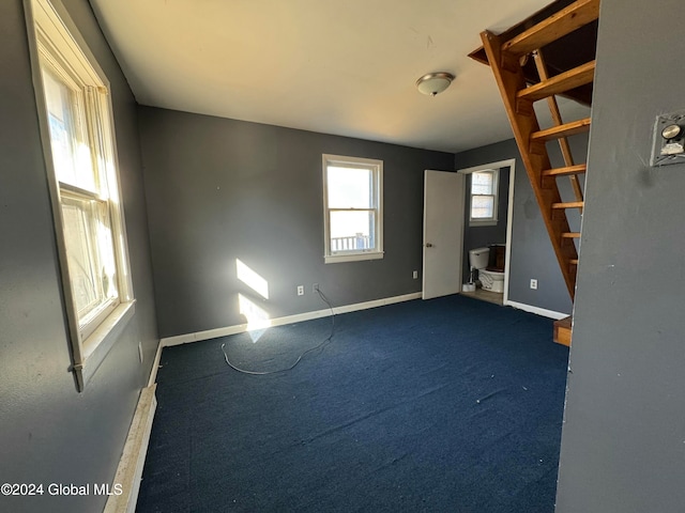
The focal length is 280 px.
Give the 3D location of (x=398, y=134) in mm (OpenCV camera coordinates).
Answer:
(698, -1522, 3508)

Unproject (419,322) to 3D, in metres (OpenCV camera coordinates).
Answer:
(0.93, 0.80, 3.42)

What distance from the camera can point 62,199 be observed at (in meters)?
1.17

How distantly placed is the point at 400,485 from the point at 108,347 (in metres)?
1.45

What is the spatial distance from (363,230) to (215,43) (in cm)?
266

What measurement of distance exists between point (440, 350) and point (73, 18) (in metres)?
3.18

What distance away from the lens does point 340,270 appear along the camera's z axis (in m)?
3.76

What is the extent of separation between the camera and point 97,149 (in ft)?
5.05

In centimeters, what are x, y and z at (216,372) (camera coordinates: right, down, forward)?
(-104, 96, 234)

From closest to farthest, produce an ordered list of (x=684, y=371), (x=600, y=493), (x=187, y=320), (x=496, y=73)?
(x=684, y=371), (x=600, y=493), (x=496, y=73), (x=187, y=320)

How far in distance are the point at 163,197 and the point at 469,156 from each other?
4152mm

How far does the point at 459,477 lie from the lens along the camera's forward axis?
137 cm

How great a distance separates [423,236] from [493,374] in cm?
243

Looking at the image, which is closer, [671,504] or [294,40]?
[671,504]

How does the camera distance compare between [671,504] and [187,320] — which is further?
[187,320]

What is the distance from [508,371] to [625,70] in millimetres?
2240

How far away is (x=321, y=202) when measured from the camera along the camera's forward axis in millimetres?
3512

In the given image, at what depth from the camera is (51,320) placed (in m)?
0.82

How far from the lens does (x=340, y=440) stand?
1603 mm

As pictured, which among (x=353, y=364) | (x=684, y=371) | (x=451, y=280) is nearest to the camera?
(x=684, y=371)

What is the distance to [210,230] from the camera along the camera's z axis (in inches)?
116

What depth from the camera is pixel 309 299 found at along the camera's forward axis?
356cm

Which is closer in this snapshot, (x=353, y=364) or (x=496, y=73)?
(x=496, y=73)
